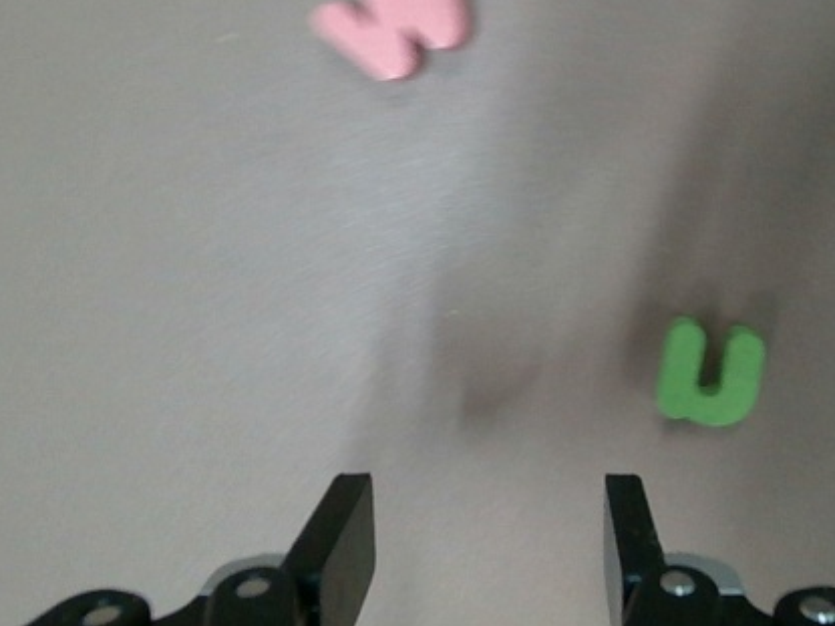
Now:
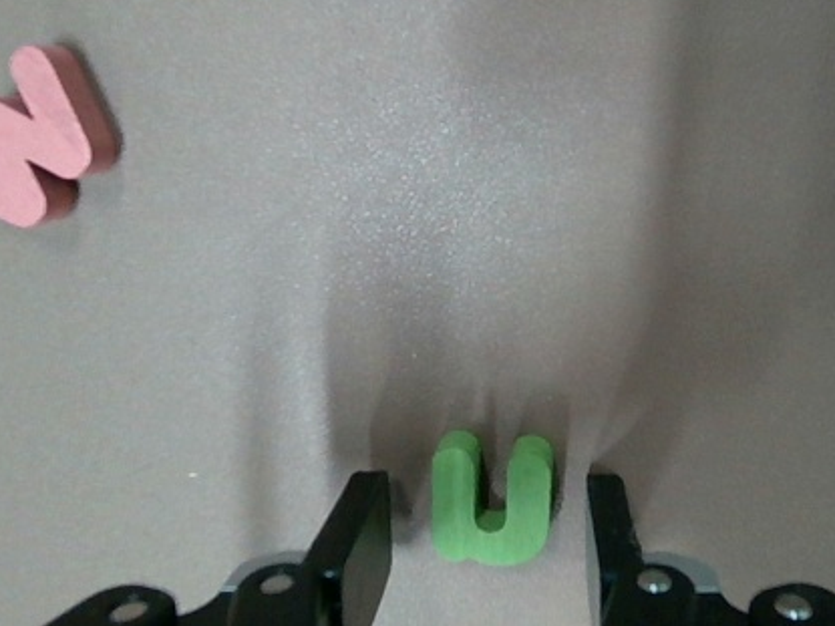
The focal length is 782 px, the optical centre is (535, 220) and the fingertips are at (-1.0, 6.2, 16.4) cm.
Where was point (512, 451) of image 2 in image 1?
[730, 334]
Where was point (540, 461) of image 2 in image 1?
[756, 342]
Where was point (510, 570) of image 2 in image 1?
[719, 430]
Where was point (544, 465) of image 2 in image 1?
[759, 346]
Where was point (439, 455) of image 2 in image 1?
[671, 332]
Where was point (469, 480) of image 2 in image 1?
[695, 352]
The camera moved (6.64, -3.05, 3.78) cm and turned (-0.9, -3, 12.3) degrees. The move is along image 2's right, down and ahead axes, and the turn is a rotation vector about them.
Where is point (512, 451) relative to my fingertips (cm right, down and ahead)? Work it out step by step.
In image 1: (730, 334)
Lens distortion: small
Corrected for the turn = (730, 334) rotated by (0.9, 3, -12.3) degrees = (792, 274)
Disparity in x = 792 - 512 = 280 px
Pixels from centre = 792 - 535 = 257 px
Depth = (focal length * move right - pixels from centre * move ahead) / disparity = (782 * 6.64 - 257 * 3.78) / 280 = (5192.48 - 971.46) / 280 = 4221.02 / 280 = 15.1 cm
Right of the camera = (x - centre x) * depth / focal length = (512 - 535) * 15.1 / 782 = -0.4 cm
Down from the camera = (y - centre y) * depth / focal length = (451 - 220) * 15.1 / 782 = 4.5 cm
From the fingertips = (right, down, depth) - fingertips = (-0.4, 4.5, 15.1) - (-1.0, 6.2, 16.4) = (0.6, -1.7, -1.3) cm
Between the fingers? no
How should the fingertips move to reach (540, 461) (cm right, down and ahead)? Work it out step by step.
In image 1: (756, 342)
Lens distortion: small
Corrected for the turn = (756, 342) rotated by (0.9, 3, -12.3) degrees = (820, 277)
Disparity in x = 820 - 540 = 280 px
Pixels from centre = 820 - 535 = 285 px
Depth = (focal length * move right - pixels from centre * move ahead) / disparity = (782 * 6.64 - 285 * 3.78) / 280 = (5192.48 - 1077.3) / 280 = 4115.18 / 280 = 14.7 cm
Right of the camera = (x - centre x) * depth / focal length = (540 - 535) * 14.7 / 782 = 0.1 cm
Down from the camera = (y - centre y) * depth / focal length = (461 - 220) * 14.7 / 782 = 4.5 cm
From the fingertips = (right, down, depth) - fingertips = (0.1, 4.5, 14.7) - (-1.0, 6.2, 16.4) = (1.1, -1.7, -1.7) cm
Between the fingers? maybe
